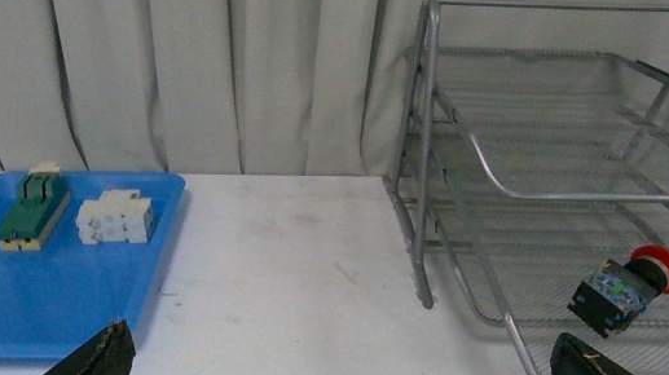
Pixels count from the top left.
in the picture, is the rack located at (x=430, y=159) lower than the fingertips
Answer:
No.
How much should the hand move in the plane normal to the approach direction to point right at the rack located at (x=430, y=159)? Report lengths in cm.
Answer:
13.3cm to the right / 13.4cm down.
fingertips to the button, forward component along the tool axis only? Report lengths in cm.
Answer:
19.9cm.
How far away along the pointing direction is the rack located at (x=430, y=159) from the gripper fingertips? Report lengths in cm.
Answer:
39.2cm.
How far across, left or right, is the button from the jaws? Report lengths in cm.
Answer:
22.3cm to the right.
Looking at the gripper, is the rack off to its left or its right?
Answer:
Right.
